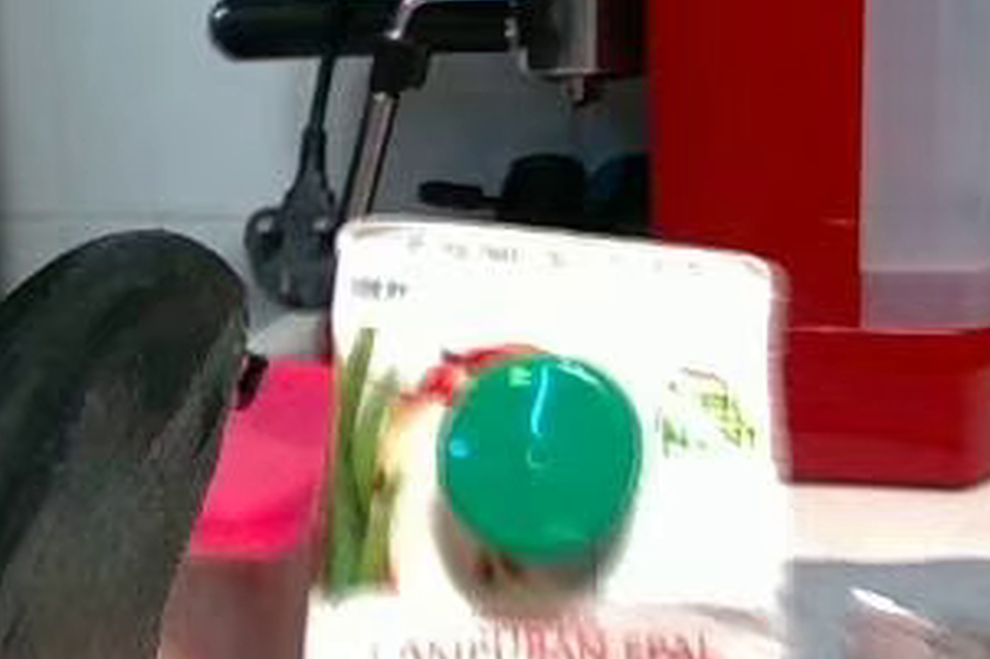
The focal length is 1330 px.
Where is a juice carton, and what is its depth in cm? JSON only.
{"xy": [542, 640], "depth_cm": 18.3}
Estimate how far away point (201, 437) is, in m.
0.093
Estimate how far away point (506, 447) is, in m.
0.182
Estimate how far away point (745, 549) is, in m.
0.190
